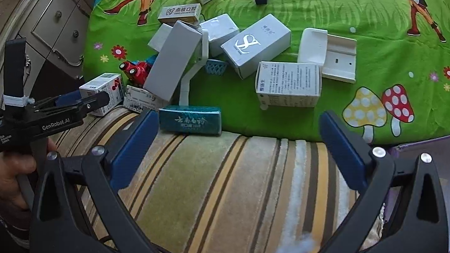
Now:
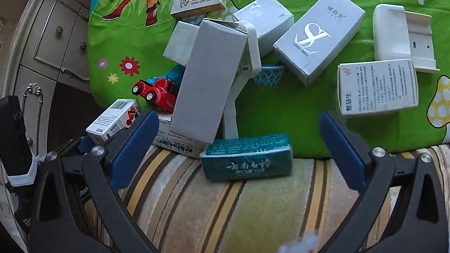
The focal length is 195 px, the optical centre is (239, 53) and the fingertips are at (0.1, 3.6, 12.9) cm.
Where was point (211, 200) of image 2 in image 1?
[158, 145]
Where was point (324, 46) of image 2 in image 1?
[254, 50]
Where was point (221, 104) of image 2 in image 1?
[178, 73]
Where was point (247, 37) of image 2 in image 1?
[202, 35]
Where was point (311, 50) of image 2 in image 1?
[244, 51]
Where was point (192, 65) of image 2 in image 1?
[163, 50]
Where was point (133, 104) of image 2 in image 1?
[118, 76]
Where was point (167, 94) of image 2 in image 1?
[144, 72]
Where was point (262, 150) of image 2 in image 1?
[200, 111]
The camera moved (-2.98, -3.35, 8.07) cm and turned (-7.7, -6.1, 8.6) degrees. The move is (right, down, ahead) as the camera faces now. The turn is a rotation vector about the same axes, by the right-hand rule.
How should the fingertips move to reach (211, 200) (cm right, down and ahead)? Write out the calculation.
Same point in image 1: (158, 145)
Lens distortion: too large to triangulate
Depth by eye: about 11.8 cm
Right of the camera: about -2.2 cm
Down from the camera: about 11.5 cm
From the fingertips = (right, down, depth) - fingertips = (-2.2, 11.5, 11.8) - (0.1, 3.6, 12.9) = (-2.3, 7.9, -1.1) cm
Between the fingers? no
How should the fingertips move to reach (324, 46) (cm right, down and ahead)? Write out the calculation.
Same point in image 1: (254, 50)
Lens distortion: too large to triangulate
Depth by eye: about 14.7 cm
Right of the camera: about 6.9 cm
Down from the camera: about -0.6 cm
From the fingertips = (right, down, depth) - fingertips = (6.9, -0.6, 14.7) - (0.1, 3.6, 12.9) = (6.8, -4.2, 1.8) cm
Between the fingers? no
